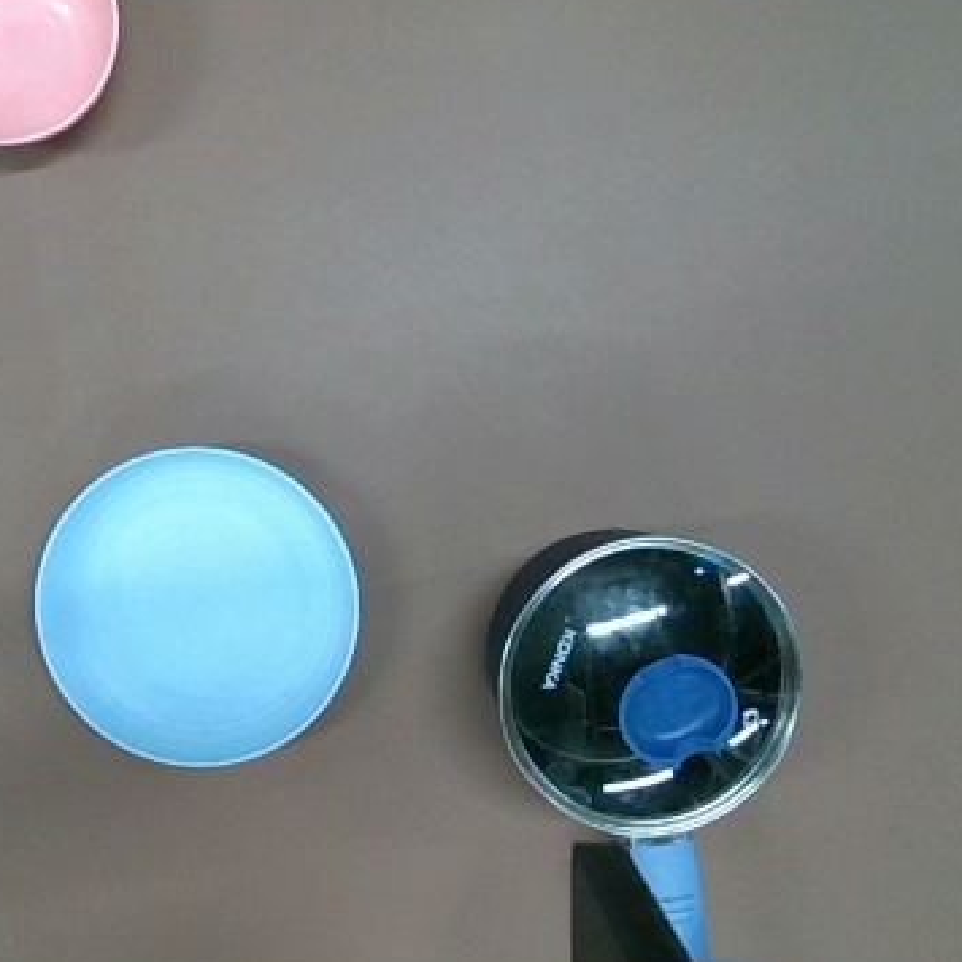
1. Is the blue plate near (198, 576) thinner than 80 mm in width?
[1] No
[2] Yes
1
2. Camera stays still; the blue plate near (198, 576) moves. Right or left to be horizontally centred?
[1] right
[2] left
1
